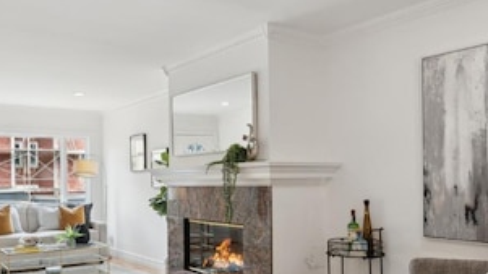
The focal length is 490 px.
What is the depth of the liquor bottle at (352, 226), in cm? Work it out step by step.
Edge pixels: (351, 209), (353, 248)
Physical span ~ 29.1 cm
Span in pixels = sqrt((353 - 351)**2 + (248 - 209)**2) = 39 px
Distance from the camera = focal length * physical span / span in pixels = 490 * 29.1 / 39 = 365.6 cm
